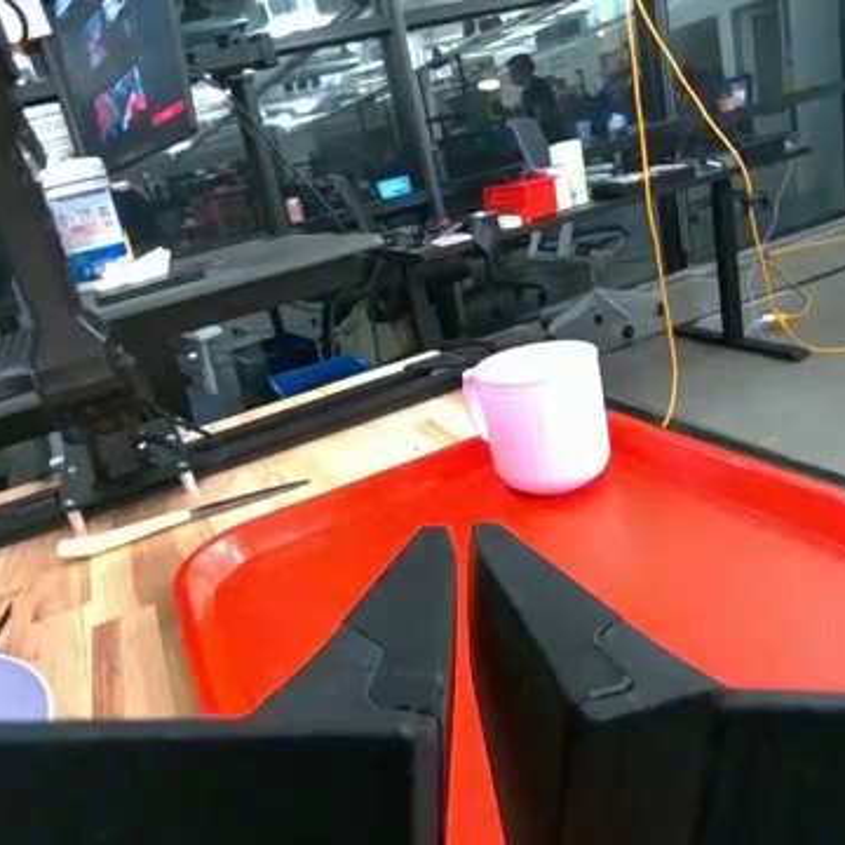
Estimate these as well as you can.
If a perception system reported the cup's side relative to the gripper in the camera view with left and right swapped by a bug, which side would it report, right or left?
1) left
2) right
1

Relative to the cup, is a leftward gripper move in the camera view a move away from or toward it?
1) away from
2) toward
1

